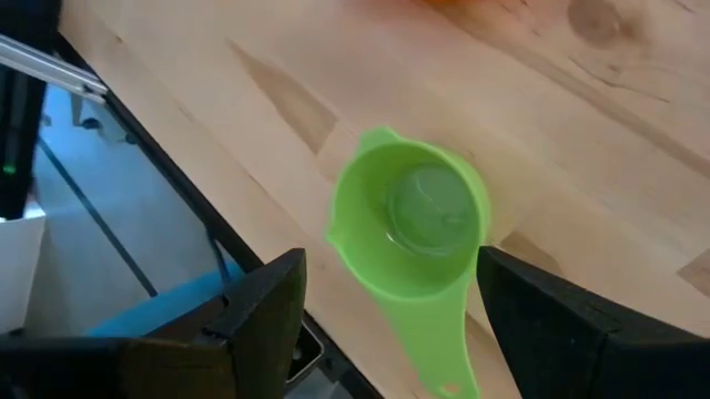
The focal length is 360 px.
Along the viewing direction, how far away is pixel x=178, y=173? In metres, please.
roughly 0.328 metres
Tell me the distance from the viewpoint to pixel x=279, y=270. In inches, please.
roughly 3.4 inches
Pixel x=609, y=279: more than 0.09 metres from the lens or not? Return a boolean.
true
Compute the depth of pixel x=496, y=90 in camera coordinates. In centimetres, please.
roughly 19.0 centimetres
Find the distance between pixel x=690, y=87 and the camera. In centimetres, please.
roughly 15.3 centimetres
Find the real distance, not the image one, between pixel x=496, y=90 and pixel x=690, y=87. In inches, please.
roughly 3.1 inches
